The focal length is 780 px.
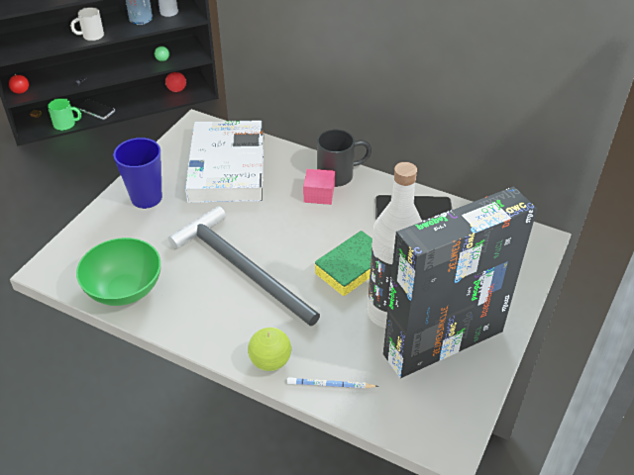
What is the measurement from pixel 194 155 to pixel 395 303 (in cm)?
58.5

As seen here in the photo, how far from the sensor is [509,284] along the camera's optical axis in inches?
45.06

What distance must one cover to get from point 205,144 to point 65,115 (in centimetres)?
176.7

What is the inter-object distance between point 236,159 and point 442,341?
22.07 inches

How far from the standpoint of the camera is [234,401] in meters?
2.23

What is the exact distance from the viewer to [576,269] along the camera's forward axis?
259.8 centimetres

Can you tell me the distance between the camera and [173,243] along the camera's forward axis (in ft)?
4.44

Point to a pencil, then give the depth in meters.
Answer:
(330,383), 1.157 meters

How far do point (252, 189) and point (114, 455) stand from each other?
1053 millimetres

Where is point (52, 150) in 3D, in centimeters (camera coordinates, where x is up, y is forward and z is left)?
(33.9, 303.4, 103.3)

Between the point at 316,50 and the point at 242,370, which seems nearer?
the point at 242,370

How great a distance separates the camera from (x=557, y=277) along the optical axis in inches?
65.99

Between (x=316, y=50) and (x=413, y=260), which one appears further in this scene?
(x=316, y=50)

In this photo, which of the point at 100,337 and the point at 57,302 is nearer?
the point at 57,302

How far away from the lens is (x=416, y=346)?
3.713 feet

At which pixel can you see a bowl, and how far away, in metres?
[119,271], 1.318 metres

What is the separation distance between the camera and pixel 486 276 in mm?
1097

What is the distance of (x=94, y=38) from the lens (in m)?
2.92

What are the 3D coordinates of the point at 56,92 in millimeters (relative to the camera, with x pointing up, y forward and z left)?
(559, 2986, 1001)
